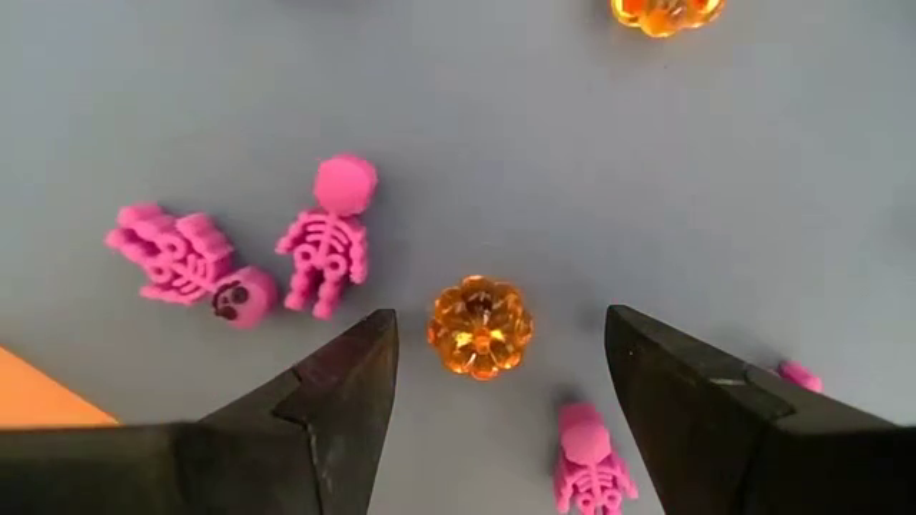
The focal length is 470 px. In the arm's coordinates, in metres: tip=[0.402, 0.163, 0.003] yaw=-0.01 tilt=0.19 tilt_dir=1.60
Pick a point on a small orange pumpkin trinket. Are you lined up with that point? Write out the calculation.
Small orange pumpkin trinket: pixel (481, 328)
Going straight down, the gripper lands at: (501, 335)
Error right in the image ≈ -0.005 m
Error up in the image ≈ 0.004 m
Image right, in the arm's axes = (cos(yaw), sin(yaw)) = (cos(-0.01), sin(-0.01)) = (1.000, -0.010)
Image up, in the arm's axes = (-sin(yaw), cos(yaw)) = (0.010, 1.000)
Move = error right × image right + error up × image up = -0.005 × (1.000, -0.010) + 0.004 × (0.010, 1.000) = (-0.005, 0.004) m
Goal = tip + move = (0.402, 0.163) + (-0.005, 0.004) = (0.397, 0.167) m
Length of the move = √((-0.005)² + 0.004²) = 0.006 m
Lined up (within 0.02 m)? 0.006 < 0.02, so yes
